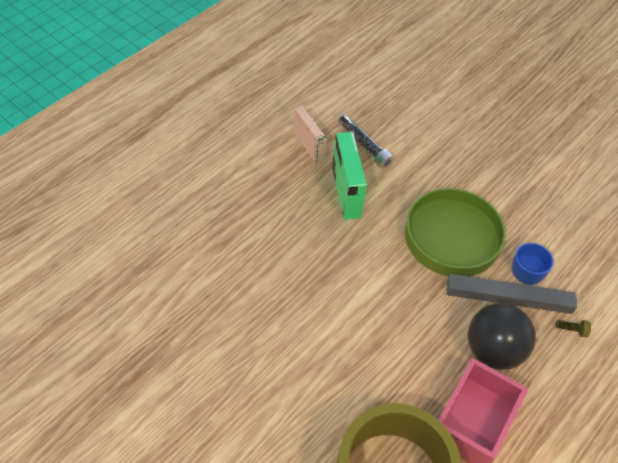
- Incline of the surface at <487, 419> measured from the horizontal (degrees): 0 deg
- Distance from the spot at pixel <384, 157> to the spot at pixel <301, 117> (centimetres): 9.4 cm
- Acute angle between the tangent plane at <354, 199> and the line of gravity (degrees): 0 deg
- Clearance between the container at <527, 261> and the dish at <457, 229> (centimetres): 1.3 cm
